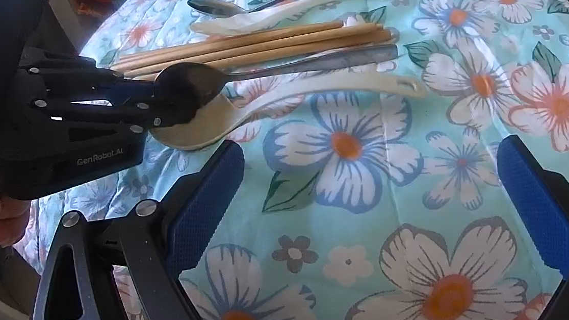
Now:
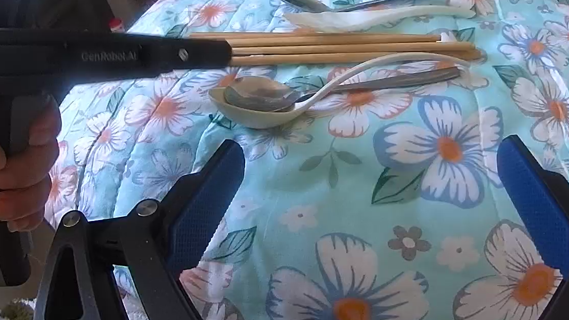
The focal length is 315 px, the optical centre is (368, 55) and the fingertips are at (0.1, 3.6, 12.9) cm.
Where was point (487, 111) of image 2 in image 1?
[390, 97]
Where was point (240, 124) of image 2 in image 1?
[152, 139]
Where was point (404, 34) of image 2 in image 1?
[307, 25]
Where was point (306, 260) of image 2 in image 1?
[198, 271]
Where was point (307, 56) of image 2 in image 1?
[212, 63]
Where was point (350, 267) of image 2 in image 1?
[235, 279]
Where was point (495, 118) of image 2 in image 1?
[400, 103]
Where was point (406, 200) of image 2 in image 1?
[299, 206]
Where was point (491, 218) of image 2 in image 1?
[389, 223]
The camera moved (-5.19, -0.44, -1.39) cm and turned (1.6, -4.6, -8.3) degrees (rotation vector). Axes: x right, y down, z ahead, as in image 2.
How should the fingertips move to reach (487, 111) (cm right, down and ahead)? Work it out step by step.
Match in image 1: (390, 97)
Lens distortion: too large to triangulate
Depth by eye ≈ 18.6 cm
Right of the camera ≈ 7.5 cm
Down from the camera ≈ 3.5 cm
From the fingertips = (right, down, depth) - fingertips = (7.5, 3.5, 18.6) - (0.1, 3.6, 12.9) = (7.4, -0.1, 5.7) cm
Between the fingers? no
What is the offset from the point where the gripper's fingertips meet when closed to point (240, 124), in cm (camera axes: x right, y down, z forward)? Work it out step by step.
Match in image 1: (152, 139)
Lens distortion: too large to triangulate
Depth by eye ≈ 17.9 cm
Right of the camera ≈ -7.8 cm
Down from the camera ≈ 4.2 cm
From the fingertips = (right, down, depth) - fingertips = (-7.8, 4.2, 17.9) - (0.1, 3.6, 12.9) = (-7.9, 0.6, 5.0) cm
Between the fingers? no
